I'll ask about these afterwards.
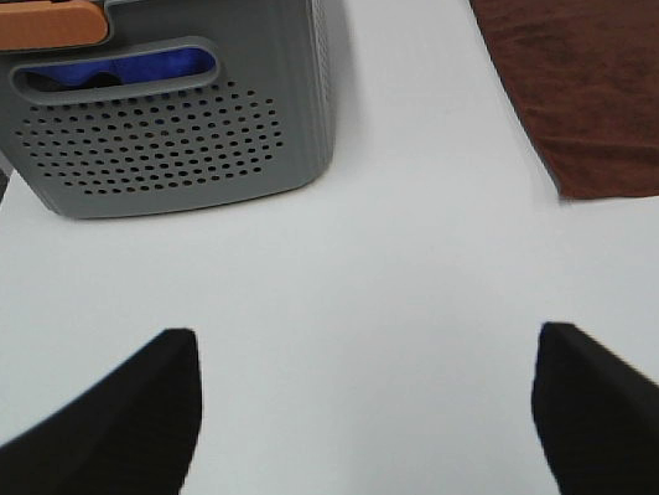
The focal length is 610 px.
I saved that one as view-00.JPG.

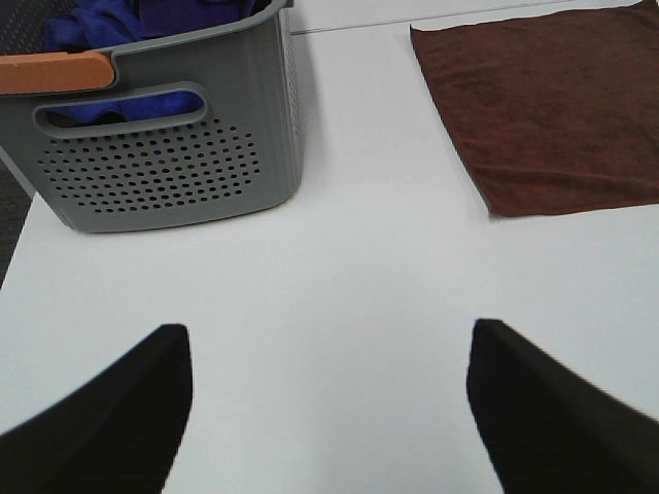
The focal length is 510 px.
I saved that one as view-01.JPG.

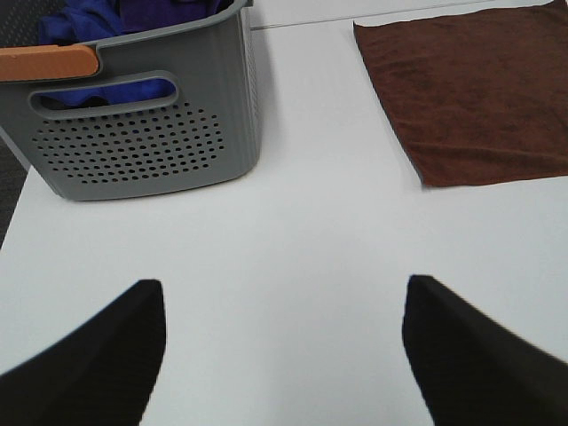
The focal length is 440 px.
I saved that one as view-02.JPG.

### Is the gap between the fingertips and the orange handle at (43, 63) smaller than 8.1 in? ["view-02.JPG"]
no

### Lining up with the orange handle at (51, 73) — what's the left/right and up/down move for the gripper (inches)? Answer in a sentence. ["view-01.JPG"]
To aim the arm at the orange handle at (51, 73), jog it 6.7 in to the left and 1.8 in up.

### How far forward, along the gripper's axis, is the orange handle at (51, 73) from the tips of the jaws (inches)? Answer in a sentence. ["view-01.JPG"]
Along where the gripper points, the separation between its tips and the orange handle at (51, 73) is 9.3 in.

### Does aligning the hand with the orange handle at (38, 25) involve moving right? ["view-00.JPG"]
no

